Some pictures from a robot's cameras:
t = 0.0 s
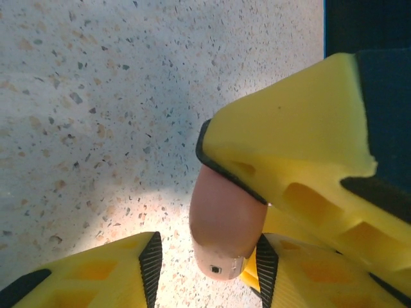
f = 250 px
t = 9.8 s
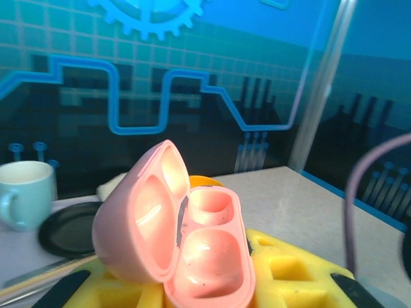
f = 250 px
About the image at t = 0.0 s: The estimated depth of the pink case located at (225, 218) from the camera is 6.5 cm.
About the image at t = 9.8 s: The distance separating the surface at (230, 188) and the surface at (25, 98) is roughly 50.9 cm.
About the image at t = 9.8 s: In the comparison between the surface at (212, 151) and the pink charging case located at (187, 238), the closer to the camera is the pink charging case located at (187, 238).
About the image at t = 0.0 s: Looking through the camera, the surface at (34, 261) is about 8.3 cm away.
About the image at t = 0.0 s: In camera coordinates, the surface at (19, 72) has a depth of 7.9 cm.
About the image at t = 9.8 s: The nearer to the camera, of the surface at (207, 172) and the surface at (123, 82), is the surface at (123, 82).
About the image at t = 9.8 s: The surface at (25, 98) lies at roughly 43.7 cm from the camera.
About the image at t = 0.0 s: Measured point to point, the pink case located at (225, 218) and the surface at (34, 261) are 6.8 cm apart.
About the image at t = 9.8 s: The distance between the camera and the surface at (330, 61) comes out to 79.4 cm.
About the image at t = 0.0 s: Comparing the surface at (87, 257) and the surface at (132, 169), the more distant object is the surface at (132, 169).
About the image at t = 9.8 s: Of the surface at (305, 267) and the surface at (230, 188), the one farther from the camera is the surface at (230, 188).
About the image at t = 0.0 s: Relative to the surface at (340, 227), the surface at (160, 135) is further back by 8.0 cm.
